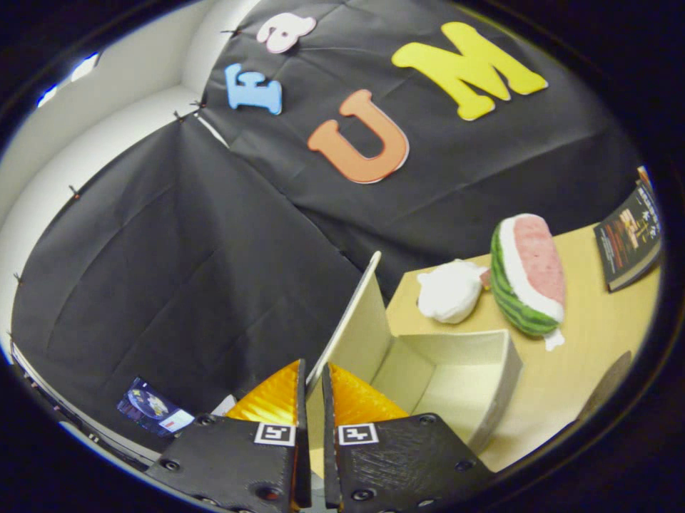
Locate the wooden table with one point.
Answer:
[587, 334]

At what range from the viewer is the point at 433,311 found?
0.486 metres

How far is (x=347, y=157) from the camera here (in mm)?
749

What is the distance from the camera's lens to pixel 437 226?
2.455 feet

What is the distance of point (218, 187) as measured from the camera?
86.4 cm

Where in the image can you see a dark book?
(629, 239)

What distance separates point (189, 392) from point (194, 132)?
4.805 feet

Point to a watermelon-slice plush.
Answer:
(527, 277)

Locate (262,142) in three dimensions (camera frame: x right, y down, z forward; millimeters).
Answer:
(-343, -592, 863)

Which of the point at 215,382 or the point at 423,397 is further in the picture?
the point at 215,382

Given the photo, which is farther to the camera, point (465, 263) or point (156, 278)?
point (156, 278)

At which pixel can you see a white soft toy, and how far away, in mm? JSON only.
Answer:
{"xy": [449, 291], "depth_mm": 469}

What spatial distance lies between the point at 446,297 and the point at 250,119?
43.19 inches

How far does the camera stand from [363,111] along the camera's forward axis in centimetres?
58.7

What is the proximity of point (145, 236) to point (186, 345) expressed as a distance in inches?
22.09

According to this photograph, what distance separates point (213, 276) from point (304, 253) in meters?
0.400

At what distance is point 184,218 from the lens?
0.789m

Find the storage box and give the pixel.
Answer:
(502, 377)

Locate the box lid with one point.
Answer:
[352, 325]

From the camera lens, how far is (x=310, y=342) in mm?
931

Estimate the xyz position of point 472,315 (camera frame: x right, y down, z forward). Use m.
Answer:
(0.319, 0.162, 0.478)

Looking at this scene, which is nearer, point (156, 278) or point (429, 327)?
point (429, 327)

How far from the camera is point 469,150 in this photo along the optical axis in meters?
0.507
